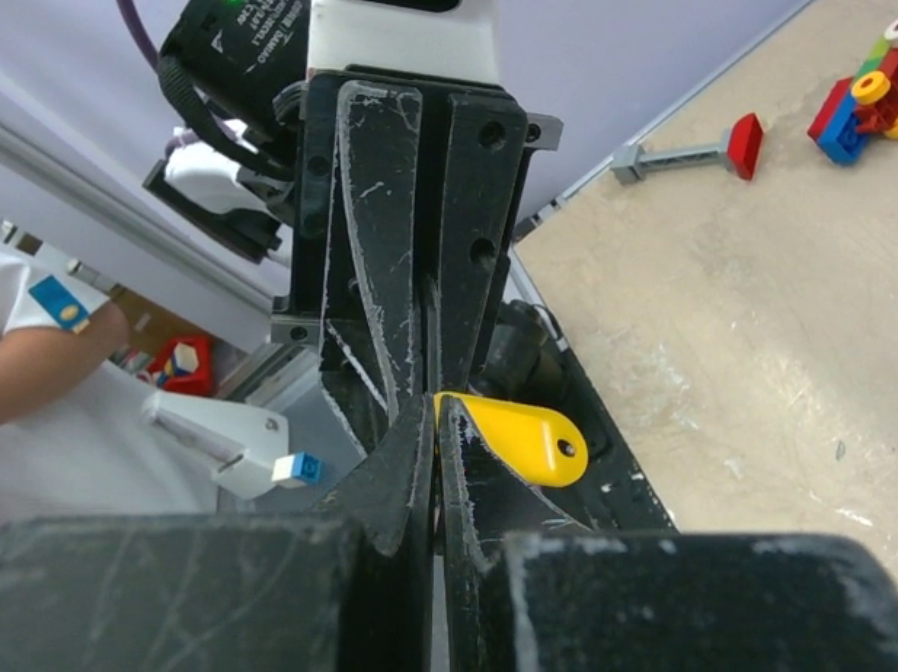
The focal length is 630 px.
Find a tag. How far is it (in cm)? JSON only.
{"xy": [48, 293], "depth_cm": 71.1}
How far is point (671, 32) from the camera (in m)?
0.746
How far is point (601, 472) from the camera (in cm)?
59.8
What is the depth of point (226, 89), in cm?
23.6
